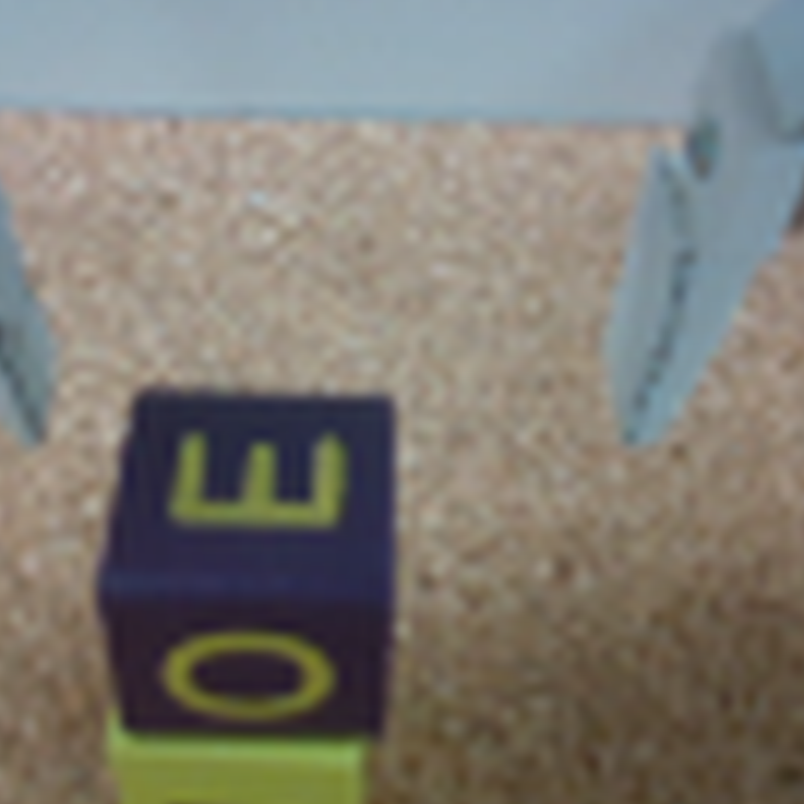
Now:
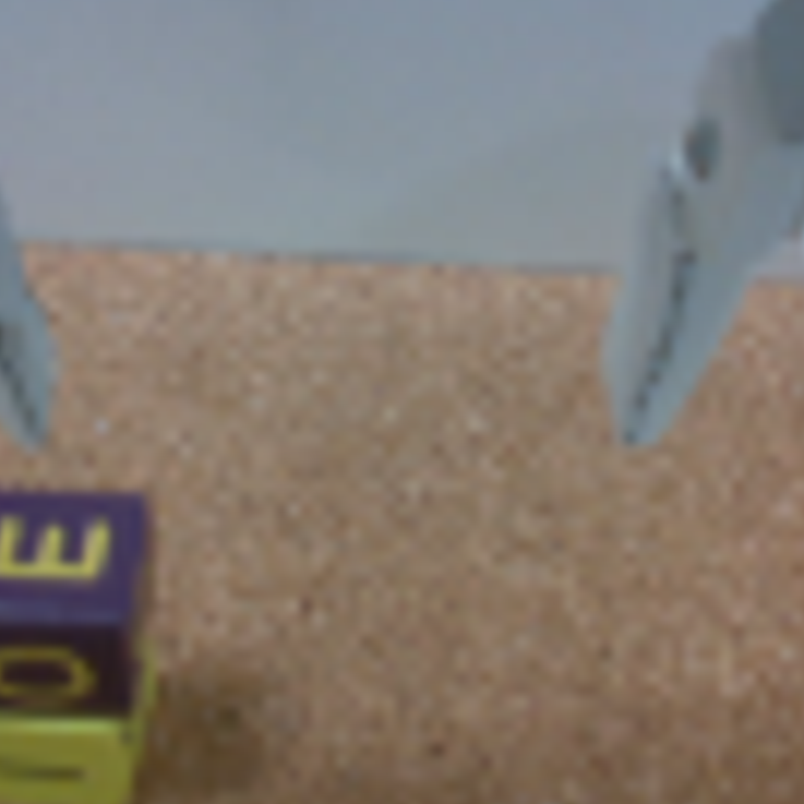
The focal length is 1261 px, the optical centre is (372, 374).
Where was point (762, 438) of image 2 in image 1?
out of view
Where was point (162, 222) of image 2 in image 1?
[295, 92]
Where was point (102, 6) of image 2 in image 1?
out of view
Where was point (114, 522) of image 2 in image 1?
[346, 436]
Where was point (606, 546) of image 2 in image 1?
out of view
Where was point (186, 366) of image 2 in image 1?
[349, 262]
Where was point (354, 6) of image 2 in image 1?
out of view
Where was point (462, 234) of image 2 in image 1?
[678, 89]
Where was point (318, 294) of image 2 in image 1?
[503, 170]
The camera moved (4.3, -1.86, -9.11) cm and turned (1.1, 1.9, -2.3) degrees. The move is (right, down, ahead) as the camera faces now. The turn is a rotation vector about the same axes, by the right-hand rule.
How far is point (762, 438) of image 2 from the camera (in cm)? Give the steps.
Same point in image 1: out of view, so can't triangulate
Estimated depth ≈ 38.5 cm
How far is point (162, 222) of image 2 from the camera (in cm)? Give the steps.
Same point in image 1: (295, 92)
Lens distortion: small
Without the rotation = (295, 92) rotated by (-1.1, -1.9, 2.3) degrees = (264, 113)
Disparity in y = 113 − 222 = -109 px
Pixels from centre = 113 − 374 = -261 px
Depth = (focal length × move down − pixels from centre × move ahead) / disparity = (1261 × (-1.86) − (-261) × (-9.11)) / (-109) = (-2345.46 − 2377.71) / (-109) = -4723.17 / (-109) = 43.3 cm
